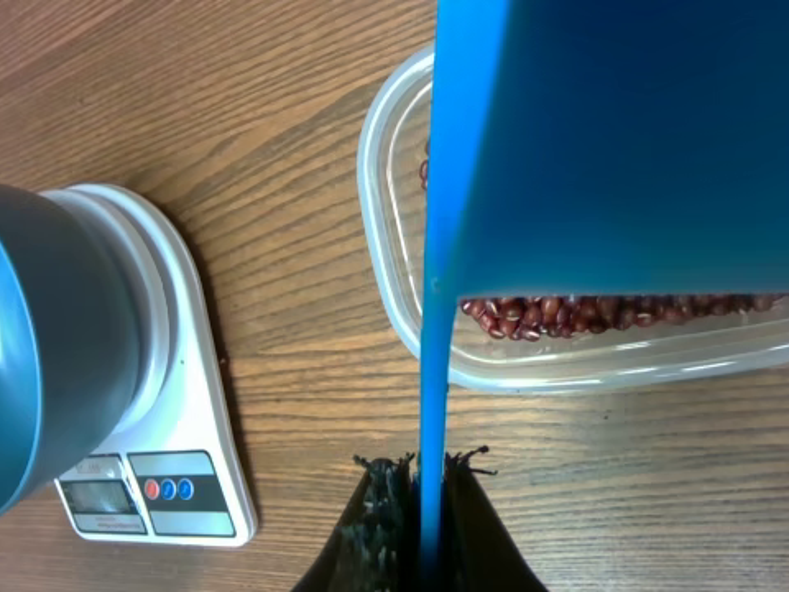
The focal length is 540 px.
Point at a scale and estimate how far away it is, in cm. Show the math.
Position in the image: (156, 490)
Edge pixels: (142, 198), (158, 543)
Apparent size = √((158 - 142)² + (543 - 198)²) = 345 px
True size ≈ 20.9 cm
Depth = focal length × true size / apparent size = 540 × 20.9 / 345 = 32.7 cm
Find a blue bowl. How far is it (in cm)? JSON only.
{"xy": [55, 352], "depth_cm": 21.6}
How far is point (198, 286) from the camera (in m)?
0.294
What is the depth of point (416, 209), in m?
0.190
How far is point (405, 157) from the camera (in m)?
0.185
